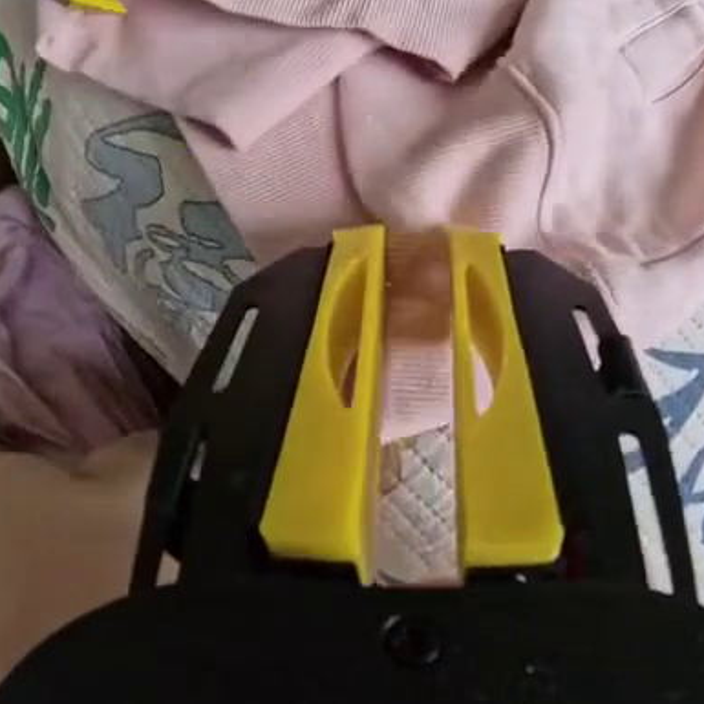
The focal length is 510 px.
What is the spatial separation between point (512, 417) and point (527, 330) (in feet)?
0.07

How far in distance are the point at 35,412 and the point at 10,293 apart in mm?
126

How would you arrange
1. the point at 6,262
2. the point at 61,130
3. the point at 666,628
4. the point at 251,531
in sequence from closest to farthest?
the point at 666,628
the point at 251,531
the point at 61,130
the point at 6,262

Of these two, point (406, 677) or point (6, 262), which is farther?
point (6, 262)

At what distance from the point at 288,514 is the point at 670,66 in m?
0.29

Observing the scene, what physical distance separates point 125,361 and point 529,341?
46.0 cm

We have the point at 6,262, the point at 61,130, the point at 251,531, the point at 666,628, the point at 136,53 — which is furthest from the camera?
the point at 6,262

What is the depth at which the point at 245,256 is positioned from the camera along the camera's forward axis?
213mm

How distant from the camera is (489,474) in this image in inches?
2.79

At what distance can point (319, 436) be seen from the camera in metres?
0.08

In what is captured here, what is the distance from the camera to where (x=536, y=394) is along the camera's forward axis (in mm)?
79

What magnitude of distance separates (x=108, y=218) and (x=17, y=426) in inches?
9.06

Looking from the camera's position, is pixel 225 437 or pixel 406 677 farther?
pixel 225 437

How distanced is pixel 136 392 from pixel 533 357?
0.45 metres

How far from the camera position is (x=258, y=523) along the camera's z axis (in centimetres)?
6.9

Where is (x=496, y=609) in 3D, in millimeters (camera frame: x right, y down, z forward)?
(15, 29, 52)

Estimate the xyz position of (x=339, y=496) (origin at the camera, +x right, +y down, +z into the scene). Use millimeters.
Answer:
(-2, 20, 71)

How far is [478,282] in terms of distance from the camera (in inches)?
3.95

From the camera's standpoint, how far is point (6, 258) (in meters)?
0.45

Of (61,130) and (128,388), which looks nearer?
(61,130)

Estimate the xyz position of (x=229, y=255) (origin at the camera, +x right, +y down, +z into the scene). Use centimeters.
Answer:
(-5.3, -4.0, 21.8)

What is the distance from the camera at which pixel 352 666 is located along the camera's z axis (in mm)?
50

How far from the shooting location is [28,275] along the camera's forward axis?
0.46 metres
